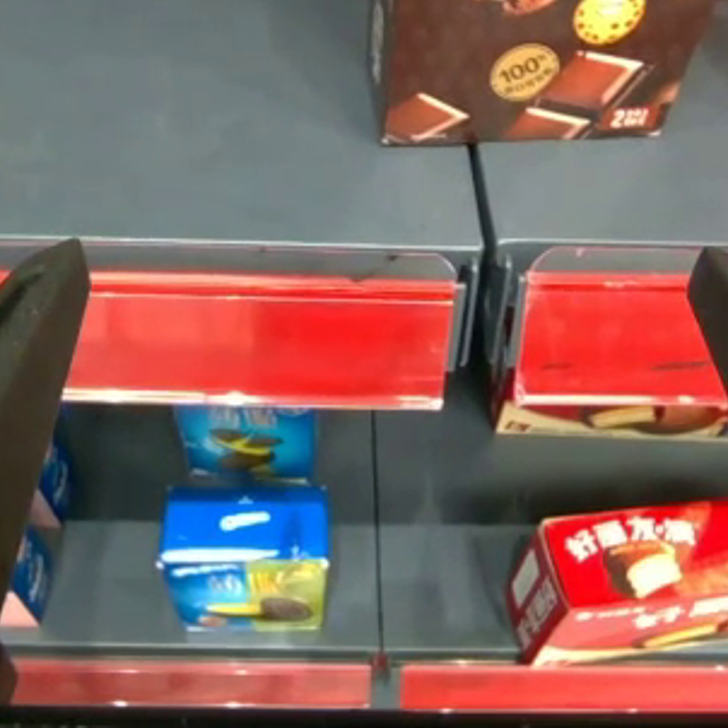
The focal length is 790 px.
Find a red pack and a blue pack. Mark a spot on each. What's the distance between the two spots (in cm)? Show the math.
Red pack: at (671, 574), depth: about 47.5 cm
Blue pack: at (242, 533), depth: about 46.9 cm
Gap in the image plane: about 26.1 cm
Depth gap = 47.5 - 46.9 = 0.6 cm
Distance = sqrt(gap in the image plane^2 + depth gap^2) = sqrt(26.1^2 + 0.6^2) = 26.1 cm
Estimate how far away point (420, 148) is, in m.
0.25
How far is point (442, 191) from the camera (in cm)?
23.7
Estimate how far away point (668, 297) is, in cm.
22.0
